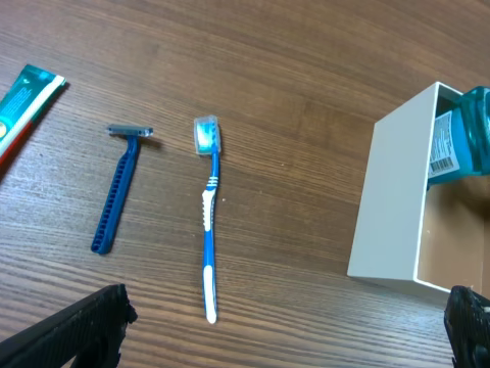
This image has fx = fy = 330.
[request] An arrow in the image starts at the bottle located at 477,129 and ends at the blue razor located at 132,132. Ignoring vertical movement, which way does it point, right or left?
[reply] left
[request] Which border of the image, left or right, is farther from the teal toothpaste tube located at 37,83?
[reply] right
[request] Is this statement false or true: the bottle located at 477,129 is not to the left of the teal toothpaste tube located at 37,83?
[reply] true
